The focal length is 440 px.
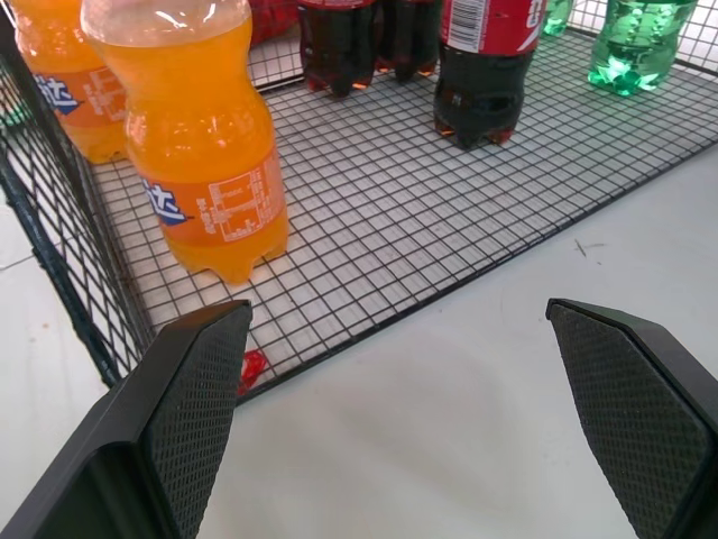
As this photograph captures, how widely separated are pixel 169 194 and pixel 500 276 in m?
0.162

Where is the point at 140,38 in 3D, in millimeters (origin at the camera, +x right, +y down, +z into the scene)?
(-72, -77, 145)

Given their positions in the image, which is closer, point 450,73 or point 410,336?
point 410,336

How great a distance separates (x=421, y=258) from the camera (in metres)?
0.237

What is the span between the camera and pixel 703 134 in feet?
1.045

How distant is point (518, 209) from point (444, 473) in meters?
0.164

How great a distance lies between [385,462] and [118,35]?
17.5cm

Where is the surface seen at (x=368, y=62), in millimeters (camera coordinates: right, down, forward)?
(9, -162, 341)

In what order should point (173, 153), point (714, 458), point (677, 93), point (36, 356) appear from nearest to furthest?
point (714, 458) < point (173, 153) < point (36, 356) < point (677, 93)

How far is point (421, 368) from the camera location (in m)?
0.192

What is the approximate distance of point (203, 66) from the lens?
6.17 inches

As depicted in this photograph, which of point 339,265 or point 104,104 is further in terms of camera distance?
point 104,104

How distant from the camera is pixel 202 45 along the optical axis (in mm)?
151

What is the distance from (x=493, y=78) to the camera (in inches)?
10.46

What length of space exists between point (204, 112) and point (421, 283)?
0.126 m

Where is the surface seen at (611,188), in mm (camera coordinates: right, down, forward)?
(160, -53, 275)

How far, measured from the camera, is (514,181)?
28.2 cm

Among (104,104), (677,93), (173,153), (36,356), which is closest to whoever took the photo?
(173,153)

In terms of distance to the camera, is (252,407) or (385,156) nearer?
(252,407)

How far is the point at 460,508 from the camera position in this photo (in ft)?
0.501

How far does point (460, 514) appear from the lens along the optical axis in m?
0.151

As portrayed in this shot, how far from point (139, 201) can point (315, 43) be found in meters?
0.171

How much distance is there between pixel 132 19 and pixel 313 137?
18.5 centimetres
